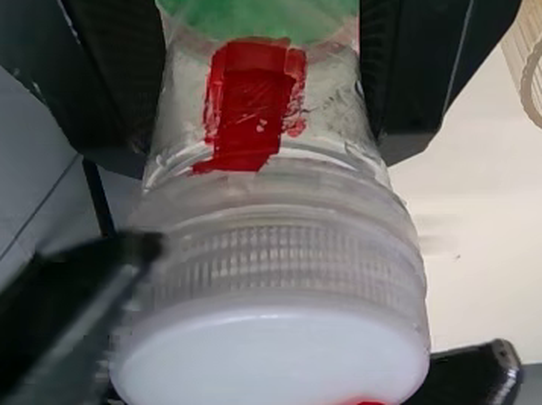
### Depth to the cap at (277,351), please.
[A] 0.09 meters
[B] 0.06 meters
B

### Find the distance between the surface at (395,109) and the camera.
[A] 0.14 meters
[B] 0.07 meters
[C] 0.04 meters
B

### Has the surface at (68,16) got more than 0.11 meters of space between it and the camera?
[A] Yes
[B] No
B

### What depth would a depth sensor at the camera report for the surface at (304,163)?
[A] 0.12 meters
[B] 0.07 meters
B

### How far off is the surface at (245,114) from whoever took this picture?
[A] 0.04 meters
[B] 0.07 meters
B

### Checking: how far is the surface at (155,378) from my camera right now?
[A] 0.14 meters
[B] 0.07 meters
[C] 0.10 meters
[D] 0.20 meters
B

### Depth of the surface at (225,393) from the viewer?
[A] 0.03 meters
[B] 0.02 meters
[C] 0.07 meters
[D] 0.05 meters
C

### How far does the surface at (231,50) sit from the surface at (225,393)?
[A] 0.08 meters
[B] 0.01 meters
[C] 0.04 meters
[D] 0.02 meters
C

